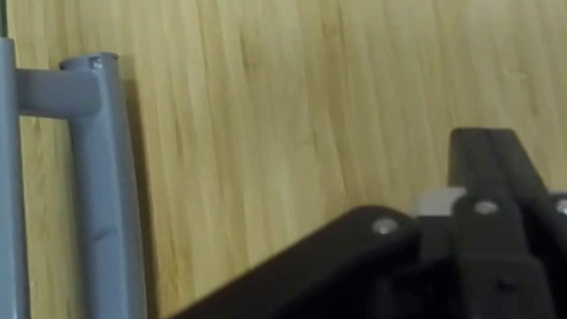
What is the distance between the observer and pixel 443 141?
0.697ft

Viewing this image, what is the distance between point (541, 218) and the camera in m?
0.12

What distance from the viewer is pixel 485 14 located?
205 millimetres

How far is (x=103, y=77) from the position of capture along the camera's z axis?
0.834 feet

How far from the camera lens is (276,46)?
9.52 inches

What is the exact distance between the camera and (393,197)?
221 mm

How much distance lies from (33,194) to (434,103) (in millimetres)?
172

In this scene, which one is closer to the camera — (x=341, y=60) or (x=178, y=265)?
(x=341, y=60)

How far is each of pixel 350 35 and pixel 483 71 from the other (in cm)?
4.5

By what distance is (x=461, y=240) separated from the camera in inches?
4.56

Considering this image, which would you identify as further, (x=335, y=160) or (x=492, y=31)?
(x=335, y=160)

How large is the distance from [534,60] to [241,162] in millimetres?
103

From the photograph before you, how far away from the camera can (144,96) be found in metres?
0.27

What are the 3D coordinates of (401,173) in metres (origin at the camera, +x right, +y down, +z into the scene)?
(0.036, 0.004, 0.219)

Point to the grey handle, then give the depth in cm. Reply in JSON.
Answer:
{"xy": [107, 205], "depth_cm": 25.4}

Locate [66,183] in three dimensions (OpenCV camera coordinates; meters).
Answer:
(-0.084, 0.008, 0.294)
